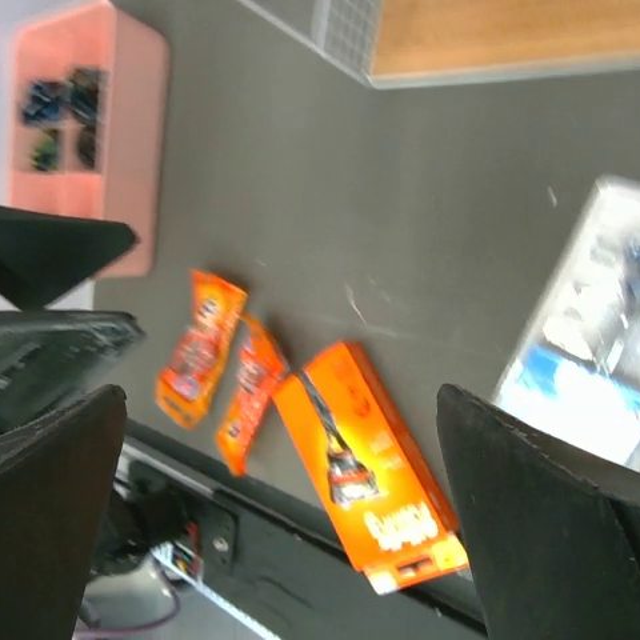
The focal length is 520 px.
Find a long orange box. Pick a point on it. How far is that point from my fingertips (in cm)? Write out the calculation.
Where the fingertips would meet: pixel (280, 395), depth ≈ 14.9 cm
Long orange box: pixel (390, 510), depth ≈ 43.3 cm
Ahead = object depth - fingertip depth = 43.3 - 14.9 = 28.4 cm
Right of the fingertips ≈ 8.4 cm
Down from the fingertips ≈ 13.4 cm
Distance = √(ahead² + right² + down²) = √(28.4² + 8.4² + 13.4²) = 32.5 cm
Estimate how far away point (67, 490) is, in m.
0.109
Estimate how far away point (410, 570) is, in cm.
43.3
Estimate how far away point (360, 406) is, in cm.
44.6
